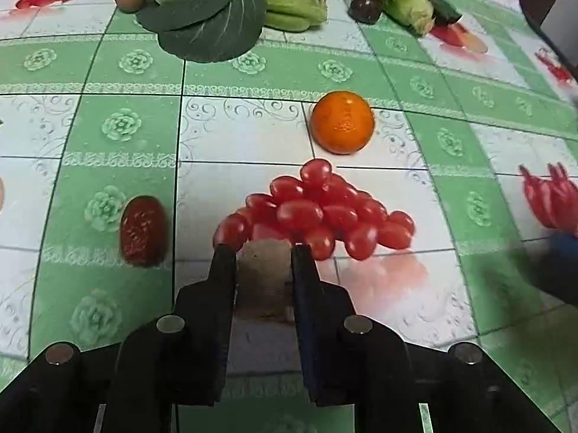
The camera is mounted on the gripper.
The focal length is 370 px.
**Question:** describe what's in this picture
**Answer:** A black gripper holds a light brown object over a green and white tablecloth with produce laid out on it.

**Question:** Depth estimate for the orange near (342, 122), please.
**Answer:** The orange near (342, 122) sits 17.3 centimeters from the camera.

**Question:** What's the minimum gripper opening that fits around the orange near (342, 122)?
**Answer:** The width of the orange near (342, 122) is 3.3 centimeters.

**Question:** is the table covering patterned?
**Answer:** yes, it is

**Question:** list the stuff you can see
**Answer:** small red tomato-like fruits, orange, red date, leafy greens, black gripper, tablecloth

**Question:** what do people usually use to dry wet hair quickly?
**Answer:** a hair dryer

